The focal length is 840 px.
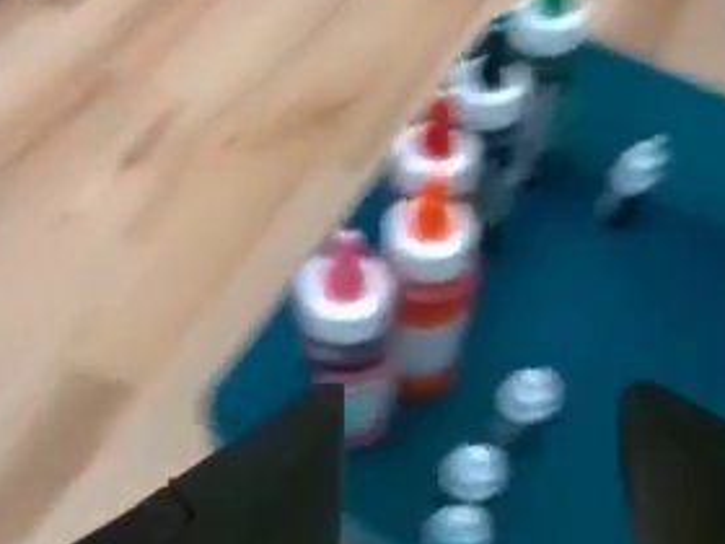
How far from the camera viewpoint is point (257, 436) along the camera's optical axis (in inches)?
3.50

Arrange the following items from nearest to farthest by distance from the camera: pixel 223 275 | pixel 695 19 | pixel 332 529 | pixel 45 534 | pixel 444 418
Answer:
pixel 332 529, pixel 45 534, pixel 444 418, pixel 223 275, pixel 695 19

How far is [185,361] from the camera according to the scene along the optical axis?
14.08 inches

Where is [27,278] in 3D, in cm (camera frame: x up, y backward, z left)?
(-0.3, -37.9, 14.7)

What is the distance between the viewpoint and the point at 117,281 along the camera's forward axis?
0.380 metres

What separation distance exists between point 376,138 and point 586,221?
0.376ft

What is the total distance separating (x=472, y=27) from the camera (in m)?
0.489

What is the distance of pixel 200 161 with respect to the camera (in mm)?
422

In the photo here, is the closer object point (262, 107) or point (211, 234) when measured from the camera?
point (211, 234)

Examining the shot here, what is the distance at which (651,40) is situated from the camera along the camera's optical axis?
48.9cm

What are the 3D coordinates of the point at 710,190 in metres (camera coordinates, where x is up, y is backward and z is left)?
(0.040, -0.399, -0.170)

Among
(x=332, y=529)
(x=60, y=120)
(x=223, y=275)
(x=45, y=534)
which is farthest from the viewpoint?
(x=60, y=120)

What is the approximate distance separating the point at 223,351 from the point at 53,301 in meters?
0.079

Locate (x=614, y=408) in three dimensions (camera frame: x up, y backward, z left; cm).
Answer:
(-5.7, -34.8, -10.7)

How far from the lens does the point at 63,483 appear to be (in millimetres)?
326

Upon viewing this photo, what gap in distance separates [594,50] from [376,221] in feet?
0.458

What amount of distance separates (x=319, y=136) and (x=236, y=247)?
3.17 inches

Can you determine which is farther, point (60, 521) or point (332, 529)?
point (60, 521)

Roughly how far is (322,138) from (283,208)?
0.050 meters

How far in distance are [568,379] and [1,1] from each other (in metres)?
0.376

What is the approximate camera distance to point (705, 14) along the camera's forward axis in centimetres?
50.4

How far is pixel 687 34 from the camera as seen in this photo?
49.3 centimetres

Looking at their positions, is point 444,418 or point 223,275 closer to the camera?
point 444,418
